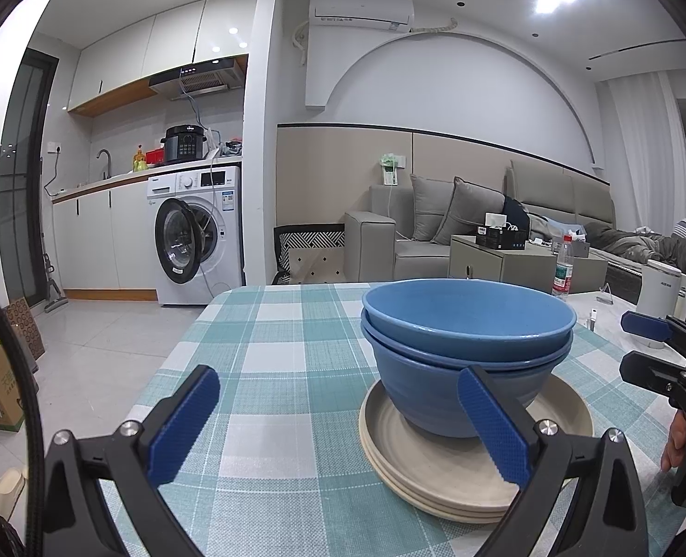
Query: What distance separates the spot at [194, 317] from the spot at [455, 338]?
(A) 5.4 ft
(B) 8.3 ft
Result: (A) 5.4 ft
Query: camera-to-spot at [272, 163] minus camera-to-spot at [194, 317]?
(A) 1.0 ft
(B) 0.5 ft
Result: (A) 1.0 ft
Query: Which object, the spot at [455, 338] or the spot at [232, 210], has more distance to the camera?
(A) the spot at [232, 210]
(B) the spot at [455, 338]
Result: (A) the spot at [232, 210]
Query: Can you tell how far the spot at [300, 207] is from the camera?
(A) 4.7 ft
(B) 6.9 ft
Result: (B) 6.9 ft
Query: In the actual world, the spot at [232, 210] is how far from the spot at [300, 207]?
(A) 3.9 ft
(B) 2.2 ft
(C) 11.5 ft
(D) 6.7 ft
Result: (B) 2.2 ft
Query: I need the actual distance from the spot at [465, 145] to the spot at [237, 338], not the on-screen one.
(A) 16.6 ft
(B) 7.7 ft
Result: (B) 7.7 ft
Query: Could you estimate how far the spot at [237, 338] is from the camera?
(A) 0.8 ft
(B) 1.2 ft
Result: (B) 1.2 ft
